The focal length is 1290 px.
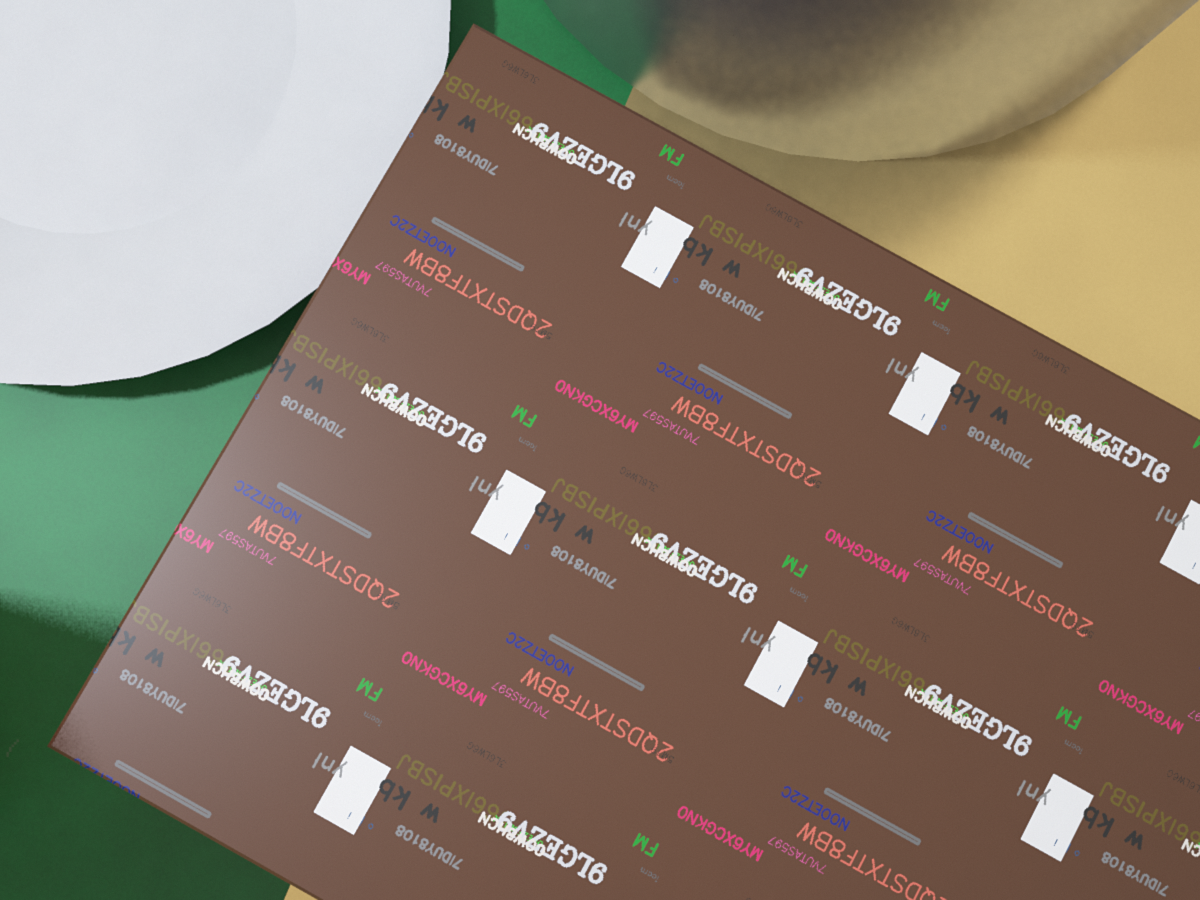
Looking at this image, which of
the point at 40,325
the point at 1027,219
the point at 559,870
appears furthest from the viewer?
the point at 1027,219

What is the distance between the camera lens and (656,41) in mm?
281

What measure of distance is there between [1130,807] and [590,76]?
20.3cm

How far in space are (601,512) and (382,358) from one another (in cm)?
5.1

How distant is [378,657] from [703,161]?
4.48 inches

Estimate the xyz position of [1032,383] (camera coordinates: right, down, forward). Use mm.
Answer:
(84, -13, 249)

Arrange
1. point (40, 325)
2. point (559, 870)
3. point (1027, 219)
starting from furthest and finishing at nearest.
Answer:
point (1027, 219) > point (40, 325) > point (559, 870)

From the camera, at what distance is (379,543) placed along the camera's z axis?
0.243 m

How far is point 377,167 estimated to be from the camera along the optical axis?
297 millimetres

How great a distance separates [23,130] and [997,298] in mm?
237

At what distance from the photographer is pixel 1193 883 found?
241 mm

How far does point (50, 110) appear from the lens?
308 mm

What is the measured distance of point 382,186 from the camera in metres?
0.250

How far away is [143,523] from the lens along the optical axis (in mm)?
303

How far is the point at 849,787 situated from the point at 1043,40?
5.72 inches

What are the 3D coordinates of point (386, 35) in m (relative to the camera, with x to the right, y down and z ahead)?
(-0.050, -0.097, 0.302)

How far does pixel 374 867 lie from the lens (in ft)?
0.778

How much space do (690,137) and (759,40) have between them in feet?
0.198

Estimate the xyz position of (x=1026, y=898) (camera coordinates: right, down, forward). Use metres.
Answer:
(0.079, 0.083, 0.240)

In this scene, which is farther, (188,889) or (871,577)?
(188,889)

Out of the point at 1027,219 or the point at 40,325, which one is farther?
the point at 1027,219

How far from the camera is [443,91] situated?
0.252 meters

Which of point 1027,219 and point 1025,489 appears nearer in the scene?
point 1025,489
